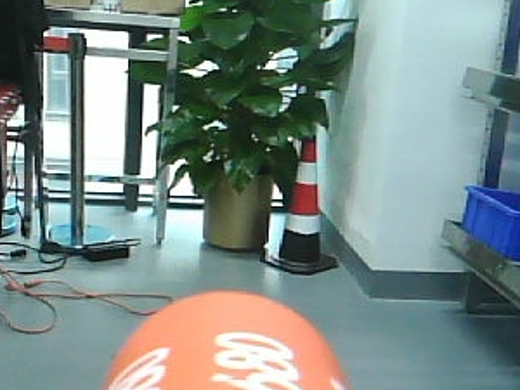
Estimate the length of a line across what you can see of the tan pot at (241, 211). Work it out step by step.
Real size ≈ 25.2 cm
Edge pixels: (205, 208), (269, 215)
Size in pixels = √((269 - 205)² + (215 - 208)²) = 64 px
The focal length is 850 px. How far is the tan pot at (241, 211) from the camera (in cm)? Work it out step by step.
Depth = focal length · real size / size in pixels = 850 · 25.2 / 64 = 334.7 cm
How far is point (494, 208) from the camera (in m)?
2.633
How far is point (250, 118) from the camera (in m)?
3.195
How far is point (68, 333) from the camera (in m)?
2.593
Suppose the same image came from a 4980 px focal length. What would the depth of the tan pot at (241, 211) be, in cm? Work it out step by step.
Depth = focal length · real size / size in pixels = 4980 · 25.2 / 64 = 1960.9 cm
